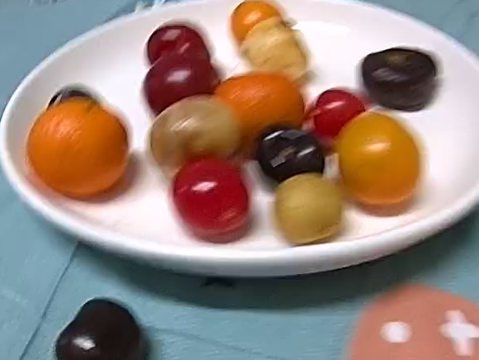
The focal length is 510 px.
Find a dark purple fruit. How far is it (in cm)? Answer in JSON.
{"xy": [286, 150], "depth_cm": 19.4}
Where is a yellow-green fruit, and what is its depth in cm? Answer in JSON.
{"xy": [308, 202], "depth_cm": 17.6}
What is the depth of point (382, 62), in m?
0.243
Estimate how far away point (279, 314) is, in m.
0.177
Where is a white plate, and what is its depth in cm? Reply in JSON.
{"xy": [464, 128], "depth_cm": 21.5}
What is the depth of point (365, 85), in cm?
25.0
